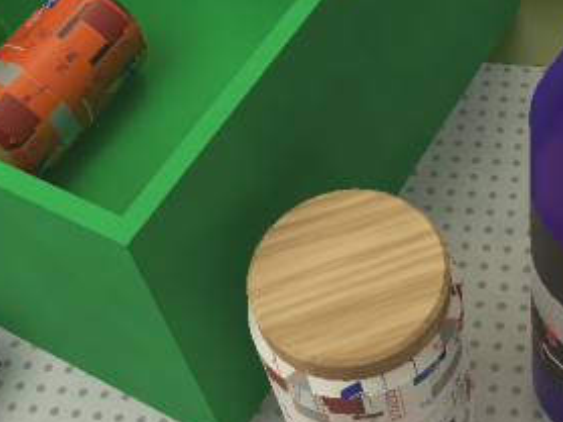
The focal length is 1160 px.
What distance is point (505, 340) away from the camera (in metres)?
0.539

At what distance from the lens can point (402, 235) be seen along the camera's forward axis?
42.7cm

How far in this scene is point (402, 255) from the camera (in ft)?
1.385

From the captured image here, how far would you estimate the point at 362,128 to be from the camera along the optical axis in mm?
526

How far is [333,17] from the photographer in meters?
0.461

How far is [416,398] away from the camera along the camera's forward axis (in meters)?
0.430
